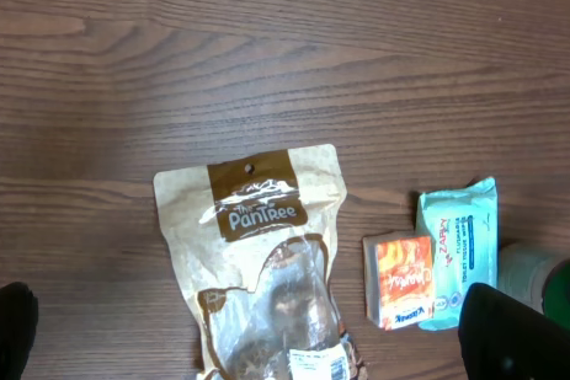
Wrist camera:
the snack packet at 246,208 side-to-side offset from the jaws: 0.5cm to the right
forward distance from fingertips along the tool axis to the snack packet at 246,208: 19.2cm
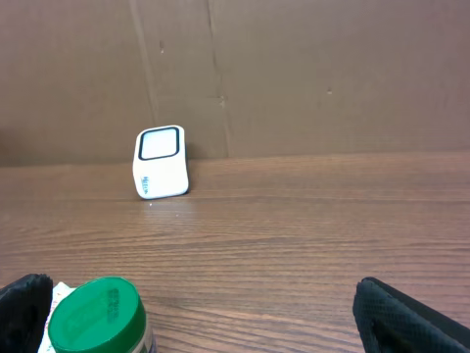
the jar side-to-side offset from the jaws: 7.3cm to the left
forward distance from fingertips along the tool axis to the jar: 8.6cm
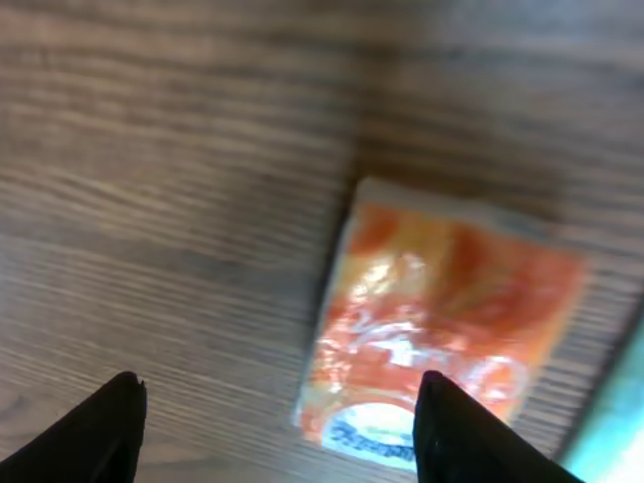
the snack bag at 454,290 side-to-side offset from the jaws: 4.8cm to the right
forward distance from fingertips along the tool axis to the snack bag at 454,290: 2.5cm
